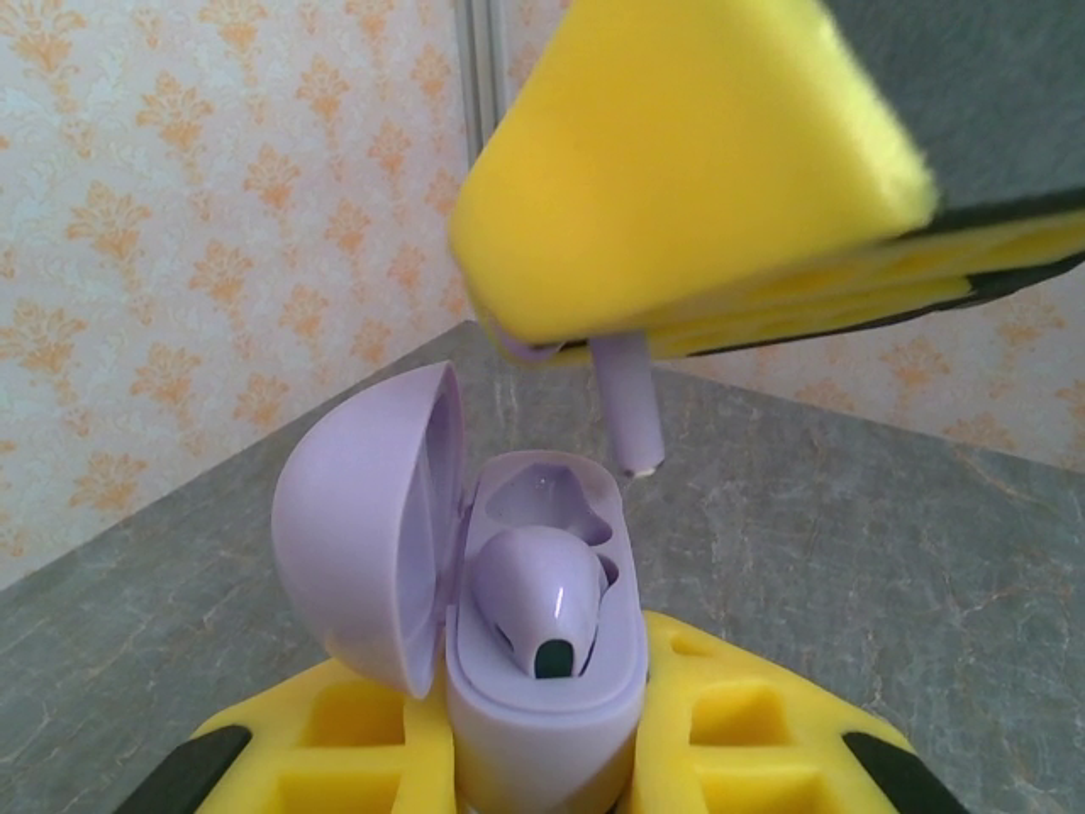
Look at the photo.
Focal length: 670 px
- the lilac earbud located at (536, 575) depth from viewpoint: 6.3cm.
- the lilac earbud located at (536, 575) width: 1.3cm.
